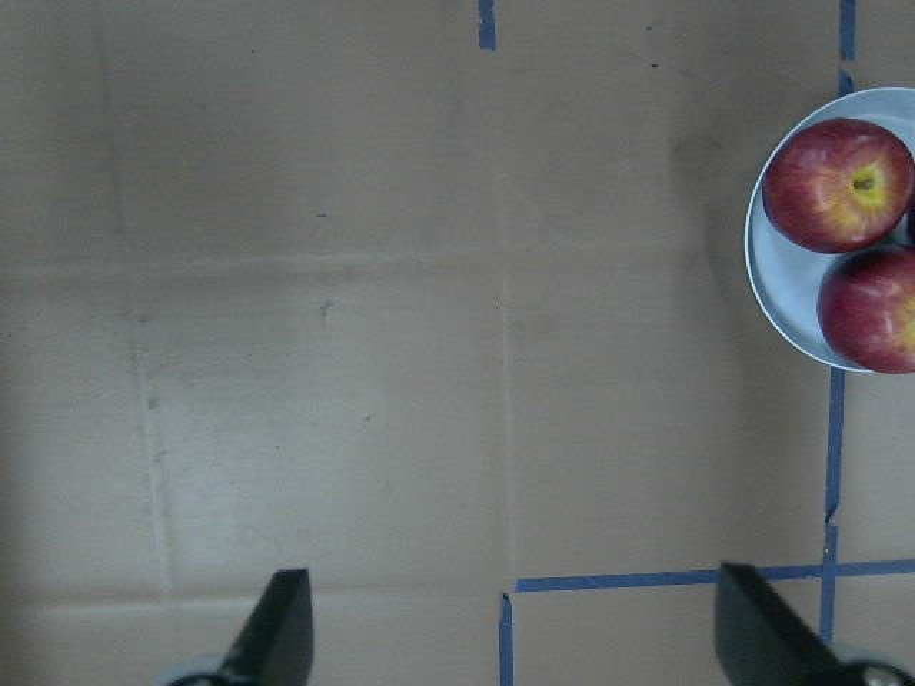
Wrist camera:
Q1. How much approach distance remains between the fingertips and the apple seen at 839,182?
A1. It's 228 mm.

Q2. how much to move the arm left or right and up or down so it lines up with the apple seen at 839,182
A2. Move the gripper 199 mm right and 127 mm up.

